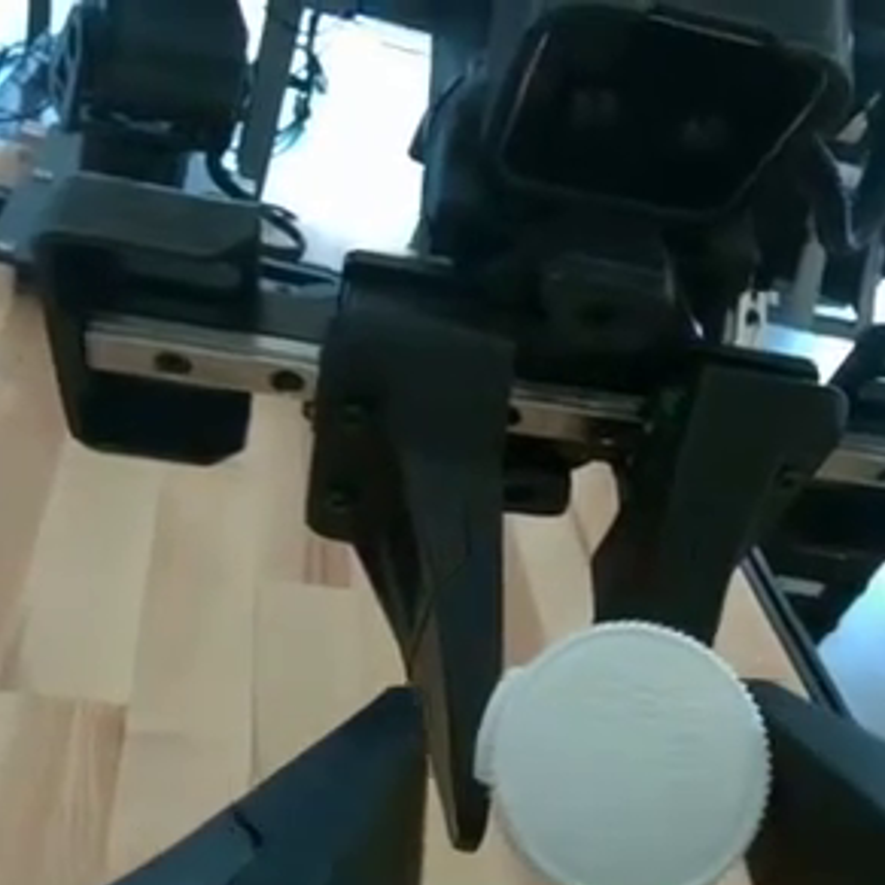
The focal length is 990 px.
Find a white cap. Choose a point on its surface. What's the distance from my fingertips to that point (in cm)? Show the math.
Where the fingertips would meet: pixel (579, 729), depth ≈ 11.0 cm
White cap: pixel (621, 740), depth ≈ 8.8 cm
Forward = object depth − fingertip depth = 8.8 − 11.0 = -2.2 cm
Right of the fingertips ≈ 0.2 cm
Down from the fingertips ≈ -0.3 cm
Total distance = √(forward² + right² + down²) = √((-2.2)² + 0.2² + (-0.3)²) = 2.2 cm
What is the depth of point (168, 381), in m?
0.183
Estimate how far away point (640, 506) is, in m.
0.179
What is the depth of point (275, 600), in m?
0.411
